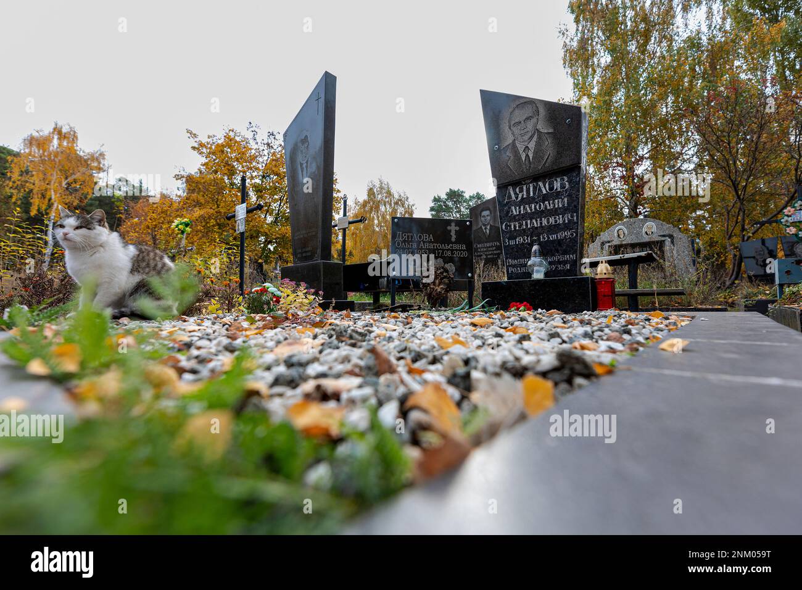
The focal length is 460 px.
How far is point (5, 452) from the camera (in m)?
0.537
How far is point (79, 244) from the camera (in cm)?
148.9
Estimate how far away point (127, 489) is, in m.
0.513
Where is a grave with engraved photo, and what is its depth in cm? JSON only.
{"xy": [539, 199], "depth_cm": 219.9}
